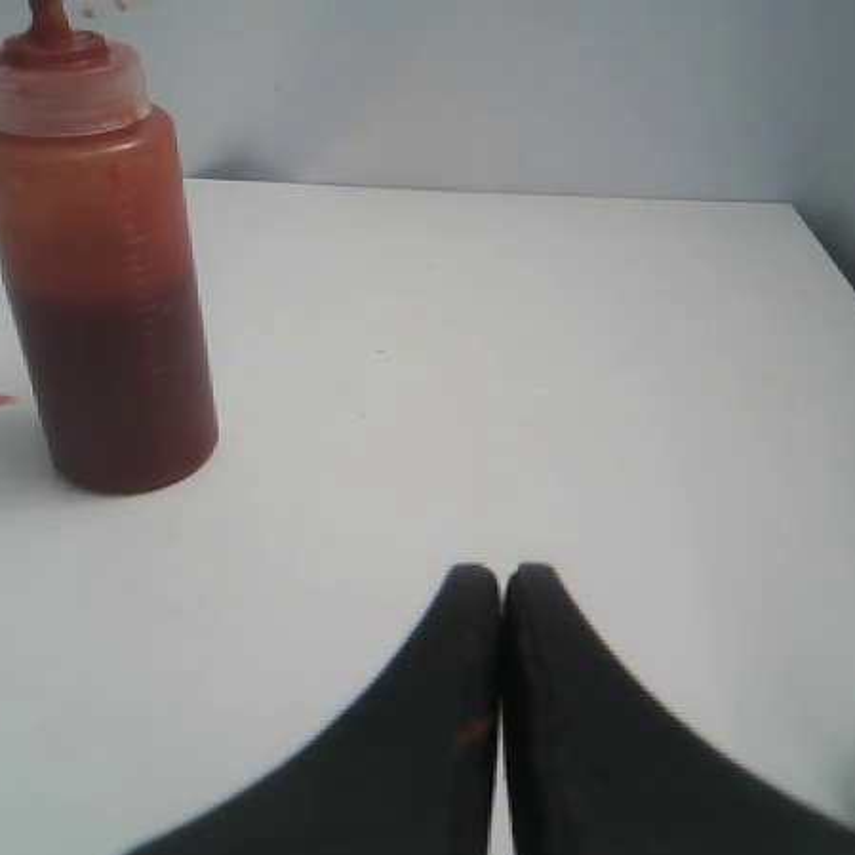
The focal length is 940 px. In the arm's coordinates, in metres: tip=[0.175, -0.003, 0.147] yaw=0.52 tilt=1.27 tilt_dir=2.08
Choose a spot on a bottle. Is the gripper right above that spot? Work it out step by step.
Bottle: pixel (75, 157)
Going straight down, the gripper lands: below the image
Gap right in the image ≈ -0.138 m
Gap up in the image ≈ 0.234 m
Image right, in the arm's axes = (cos(yaw), sin(yaw)) = (cos(0.52), sin(0.52)) = (0.868, 0.497)
Image up, in the arm's axes = (-sin(yaw), cos(yaw)) = (-0.497, 0.868)
Move = gap right * image right + gap up * image up = -0.138 * (0.868, 0.497) + 0.234 * (-0.497, 0.868) = (-0.236, 0.135) m
New position = tip + move = (0.175, -0.003) + (-0.236, 0.135) = (-0.061, 0.132) m
Distance to move = sqrt((-0.236)^2 + 0.135^2) = 0.272 m
Lined up (within 0.02 m)? 0.272 >= 0.02, so no
